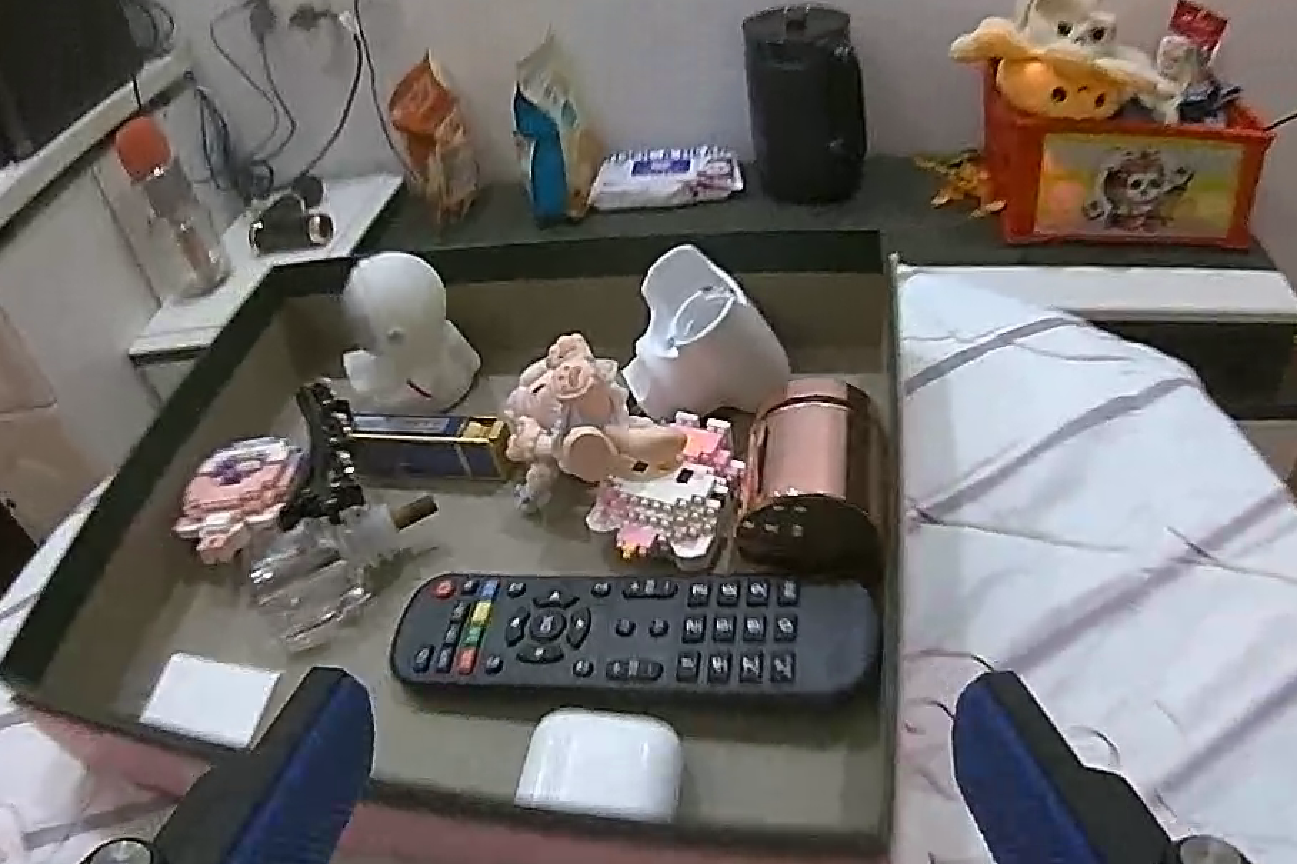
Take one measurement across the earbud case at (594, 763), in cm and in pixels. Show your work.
Physical size ≈ 4.2 cm
Edge pixels: (527, 755), (682, 774)
Apparent size = sqrt((682 - 527)^2 + (774 - 755)^2) = 156 px
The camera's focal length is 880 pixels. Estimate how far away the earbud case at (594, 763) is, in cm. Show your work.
Distance = focal length * physical size / apparent size = 880 * 4.2 / 156 = 23.7 cm
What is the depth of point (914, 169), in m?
1.103
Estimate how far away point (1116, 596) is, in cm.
25.3
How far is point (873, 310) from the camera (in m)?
0.337
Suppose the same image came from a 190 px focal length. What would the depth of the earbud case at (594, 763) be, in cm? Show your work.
Distance = focal length * physical size / apparent size = 190 * 4.2 / 156 = 5.1 cm
